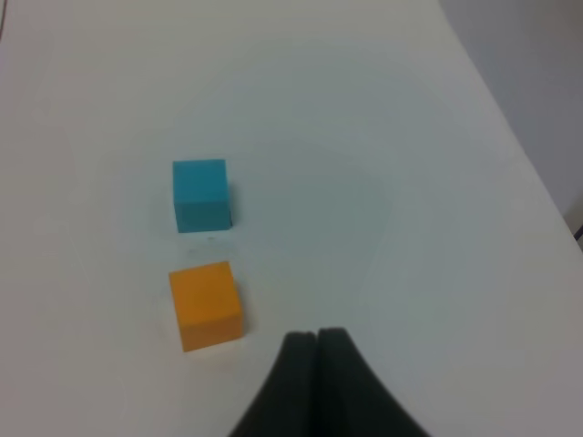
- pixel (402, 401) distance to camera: 37.0 cm
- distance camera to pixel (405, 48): 61.8 cm
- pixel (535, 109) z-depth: 54.6 cm
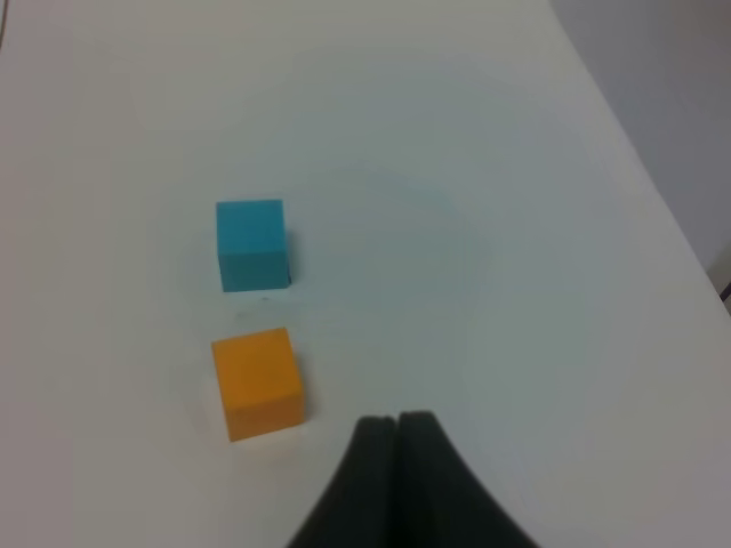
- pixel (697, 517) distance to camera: 37.3 cm
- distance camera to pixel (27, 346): 40.3 cm
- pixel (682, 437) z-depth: 40.2 cm
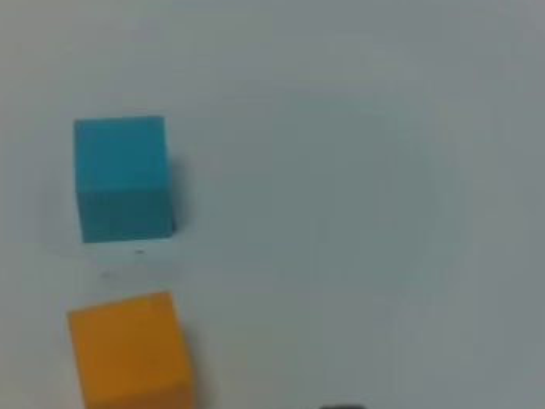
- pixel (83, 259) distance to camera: 43.4 cm
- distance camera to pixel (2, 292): 41.9 cm
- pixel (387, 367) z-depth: 41.0 cm
